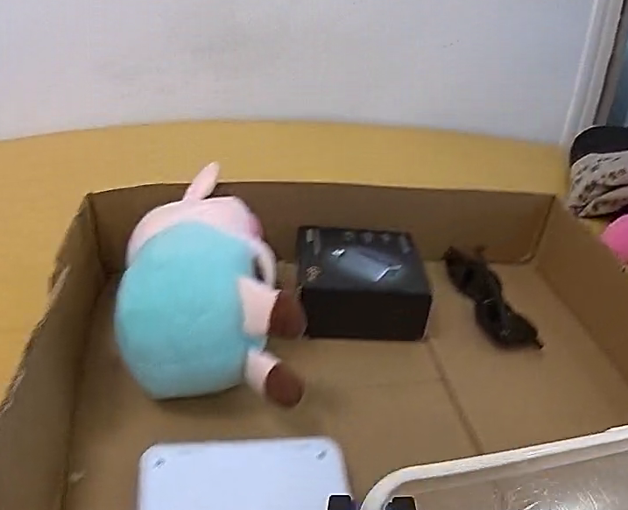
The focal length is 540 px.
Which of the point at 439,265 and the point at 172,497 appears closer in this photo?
the point at 172,497

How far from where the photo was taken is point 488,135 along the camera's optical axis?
3.559ft

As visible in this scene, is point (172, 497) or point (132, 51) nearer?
point (172, 497)

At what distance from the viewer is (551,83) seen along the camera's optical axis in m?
1.051

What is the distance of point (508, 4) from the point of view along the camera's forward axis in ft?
3.115

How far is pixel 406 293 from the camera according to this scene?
38.7cm

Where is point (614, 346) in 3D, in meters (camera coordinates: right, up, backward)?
(0.259, -0.070, -0.409)

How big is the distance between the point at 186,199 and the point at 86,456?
20.1cm

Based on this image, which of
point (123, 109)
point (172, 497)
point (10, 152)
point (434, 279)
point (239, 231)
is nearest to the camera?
point (172, 497)

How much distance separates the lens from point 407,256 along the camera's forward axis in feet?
1.420

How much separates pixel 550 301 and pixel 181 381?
14.15 inches

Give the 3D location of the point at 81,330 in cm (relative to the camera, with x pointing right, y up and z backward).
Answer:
(-16.9, -4.8, -36.1)

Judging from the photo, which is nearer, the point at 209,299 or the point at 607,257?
the point at 209,299

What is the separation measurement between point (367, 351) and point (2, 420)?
0.850 ft

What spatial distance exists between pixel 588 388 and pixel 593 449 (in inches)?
10.95

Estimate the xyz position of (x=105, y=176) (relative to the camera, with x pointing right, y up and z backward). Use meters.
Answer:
(-0.284, 0.116, -0.695)

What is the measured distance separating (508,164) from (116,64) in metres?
0.712

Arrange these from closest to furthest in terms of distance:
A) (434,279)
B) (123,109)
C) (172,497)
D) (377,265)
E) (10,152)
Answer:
1. (172,497)
2. (377,265)
3. (434,279)
4. (10,152)
5. (123,109)

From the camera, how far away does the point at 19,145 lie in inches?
32.94

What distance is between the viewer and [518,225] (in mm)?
522

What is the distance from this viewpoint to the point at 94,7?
0.811 metres

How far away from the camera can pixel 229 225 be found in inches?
13.92

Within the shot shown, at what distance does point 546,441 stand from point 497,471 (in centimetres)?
22.8
